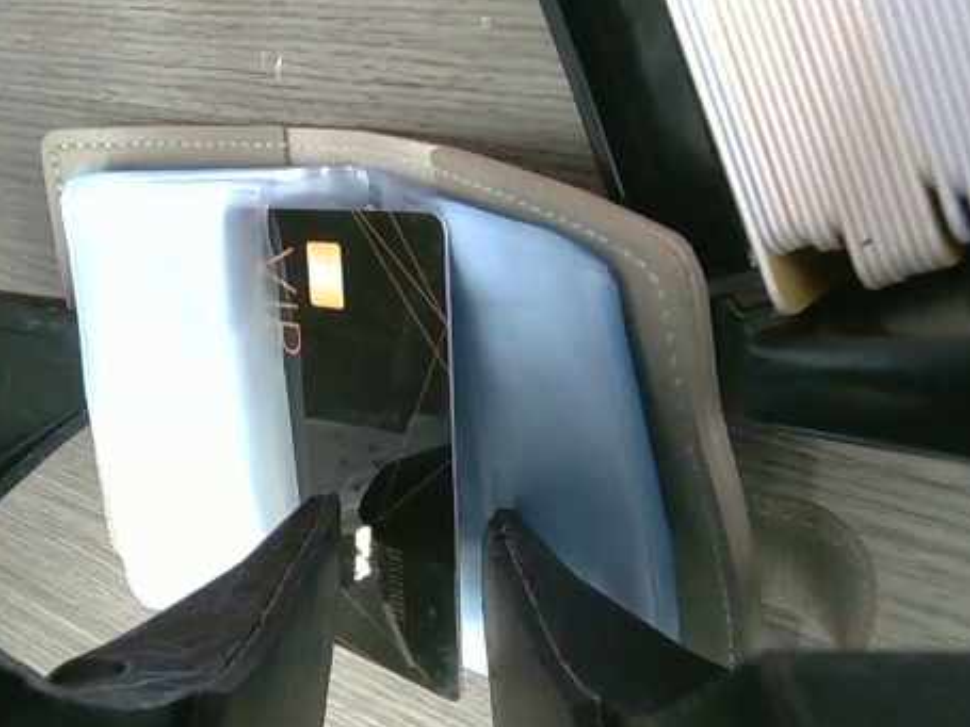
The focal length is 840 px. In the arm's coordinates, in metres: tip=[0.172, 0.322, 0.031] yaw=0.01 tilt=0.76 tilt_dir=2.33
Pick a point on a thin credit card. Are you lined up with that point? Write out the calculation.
Thin credit card: at (361, 276)
Where the gripper would land if it went straight down: (411, 523)
Offset right in the image: about -0.010 m
Offset up in the image: about 0.044 m
Image right, in the arm's axes = (cos(yaw), sin(yaw)) = (cos(0.01), sin(0.01)) = (1.000, 0.010)
Image up, in the arm's axes = (-sin(yaw), cos(yaw)) = (-0.010, 1.000)
Move = offset right * image right + offset up * image up = -0.010 * (1.000, 0.010) + 0.044 * (-0.010, 1.000) = (-0.010, 0.044) m
New position = tip + move = (0.172, 0.322) + (-0.010, 0.044) = (0.162, 0.366) m
Length of the move = sqrt((-0.010)^2 + 0.044^2) = 0.045 m
Lined up (within 0.02 m)? 0.045 >= 0.02, so no
